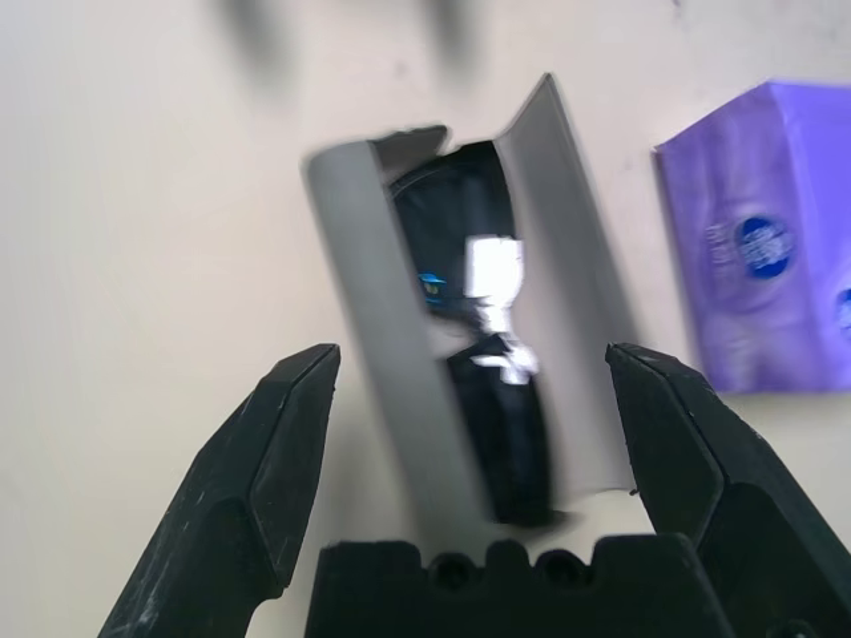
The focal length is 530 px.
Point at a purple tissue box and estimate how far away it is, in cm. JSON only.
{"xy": [758, 176], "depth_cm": 20.3}
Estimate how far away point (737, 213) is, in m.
0.212
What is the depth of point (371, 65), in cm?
21.2
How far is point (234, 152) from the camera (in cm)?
19.0
